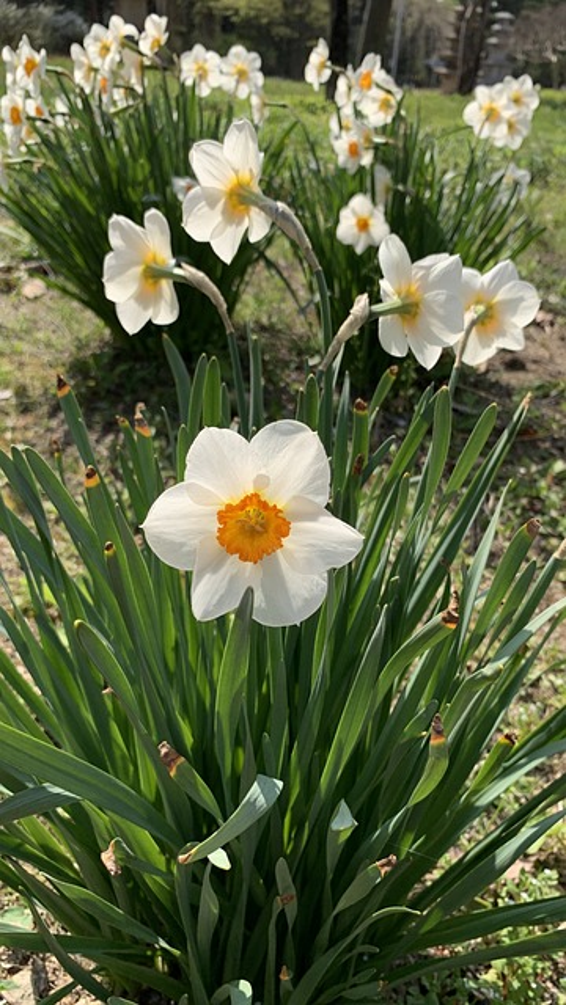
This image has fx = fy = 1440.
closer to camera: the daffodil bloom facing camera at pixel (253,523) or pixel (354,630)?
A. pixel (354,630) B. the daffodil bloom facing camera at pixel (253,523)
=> B
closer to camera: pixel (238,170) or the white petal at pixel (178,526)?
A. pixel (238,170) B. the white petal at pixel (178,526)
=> B
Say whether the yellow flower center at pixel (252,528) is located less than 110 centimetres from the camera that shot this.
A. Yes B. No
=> A
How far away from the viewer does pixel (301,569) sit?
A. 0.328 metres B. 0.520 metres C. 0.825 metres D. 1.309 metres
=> B
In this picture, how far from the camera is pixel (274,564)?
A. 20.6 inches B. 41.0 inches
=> A
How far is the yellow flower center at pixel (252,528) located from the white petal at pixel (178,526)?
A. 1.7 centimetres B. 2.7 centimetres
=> B
